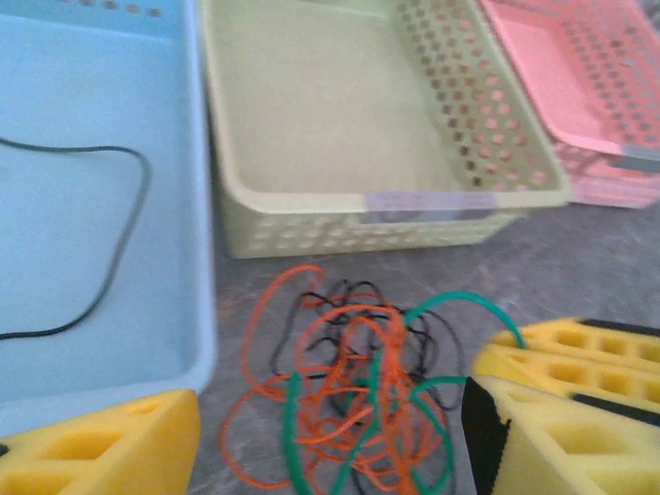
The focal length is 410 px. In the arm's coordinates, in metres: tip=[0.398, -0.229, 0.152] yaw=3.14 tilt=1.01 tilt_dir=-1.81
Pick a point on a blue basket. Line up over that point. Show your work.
Blue basket: pixel (203, 259)
Spot straight below the gripper: (244, 441)
Offset right in the picture ≈ -0.033 m
Offset up in the picture ≈ 0.057 m
Picture right, in the arm's axes = (cos(yaw), sin(yaw)) = (cos(3.14), sin(3.14)) = (-1.000, 0.002)
Picture up, in the arm's axes = (-sin(yaw), cos(yaw)) = (-0.002, -1.000)
Move = offset right × picture right + offset up × picture up = -0.033 × (-1.000, 0.002) + 0.057 × (-0.002, -1.000) = (0.033, -0.057) m
Goal = tip + move = (0.398, -0.229) + (0.033, -0.057) = (0.431, -0.286) m
Distance to move = √(0.033² + (-0.057)²) = 0.066 m
Already lined up (within 0.02 m)? 0.066 ≥ 0.02, so no
